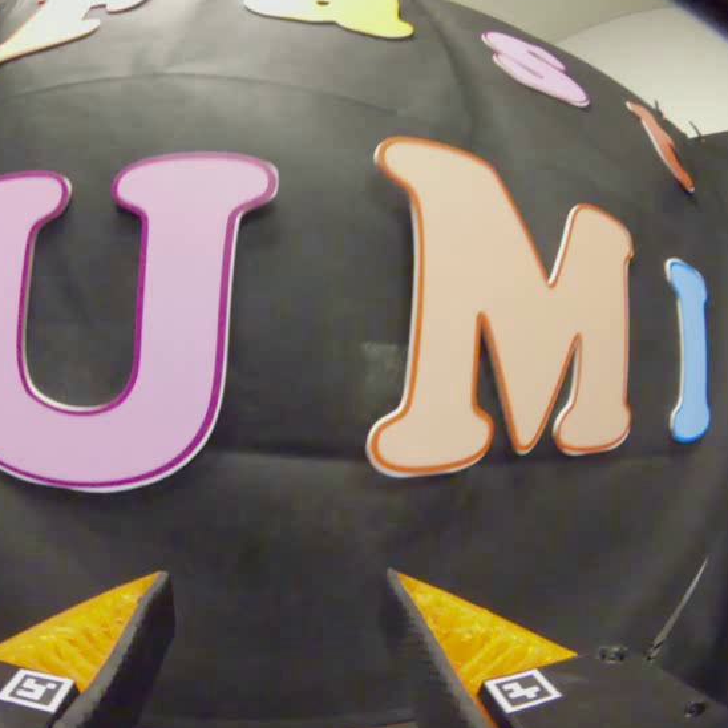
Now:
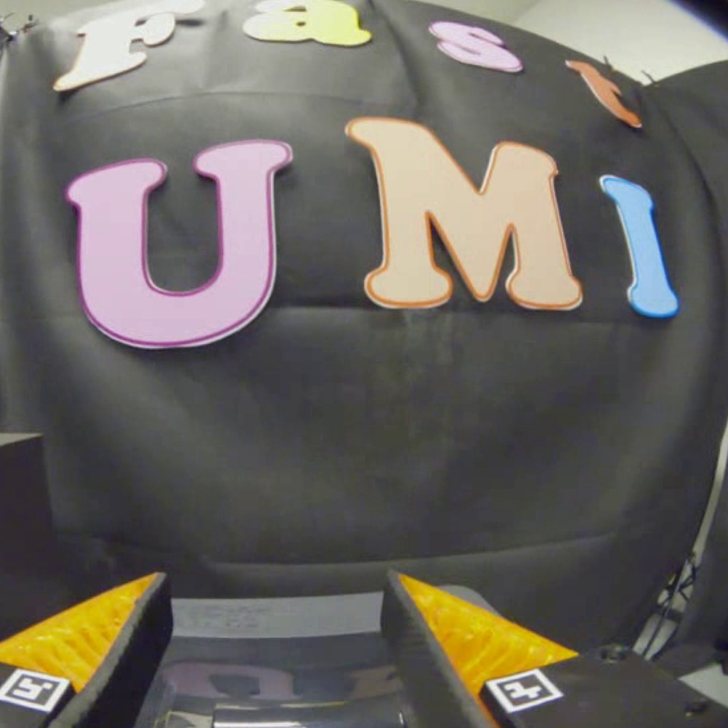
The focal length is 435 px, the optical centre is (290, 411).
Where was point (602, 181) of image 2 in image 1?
[668, 266]
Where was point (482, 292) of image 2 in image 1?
[526, 442]
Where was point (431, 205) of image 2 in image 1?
[486, 301]
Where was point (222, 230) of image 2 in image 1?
[142, 308]
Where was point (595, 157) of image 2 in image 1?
[663, 232]
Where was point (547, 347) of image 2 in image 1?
[578, 498]
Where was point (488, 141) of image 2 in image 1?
[560, 200]
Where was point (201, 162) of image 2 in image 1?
[126, 184]
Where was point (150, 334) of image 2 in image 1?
[33, 463]
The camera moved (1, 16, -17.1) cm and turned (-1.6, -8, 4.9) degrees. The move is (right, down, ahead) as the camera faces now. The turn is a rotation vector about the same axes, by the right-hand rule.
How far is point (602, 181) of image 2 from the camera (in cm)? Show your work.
Match in image 1: (668, 266)
Lens distortion: too large to triangulate
Estimated depth ≈ 46.4 cm
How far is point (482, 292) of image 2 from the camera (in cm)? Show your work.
Match in image 1: (526, 442)
Lens distortion: too large to triangulate
Estimated depth ≈ 46.2 cm
